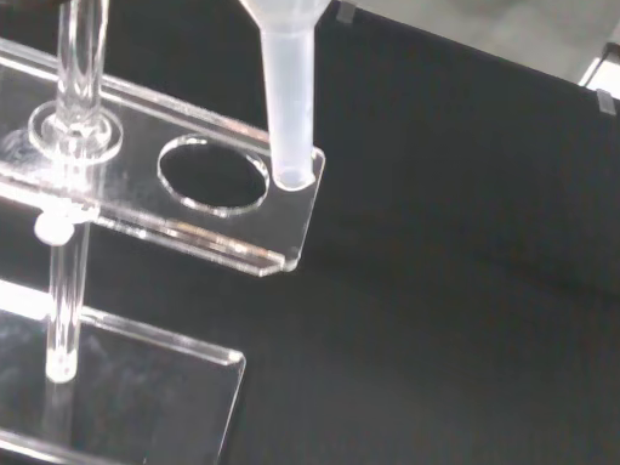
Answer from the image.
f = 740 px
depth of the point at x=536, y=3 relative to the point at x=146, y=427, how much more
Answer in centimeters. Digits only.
75.9
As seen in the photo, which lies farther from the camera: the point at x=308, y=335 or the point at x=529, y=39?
point at x=529, y=39
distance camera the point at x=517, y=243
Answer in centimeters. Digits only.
62.9
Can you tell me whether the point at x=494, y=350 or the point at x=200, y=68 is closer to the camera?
point at x=494, y=350
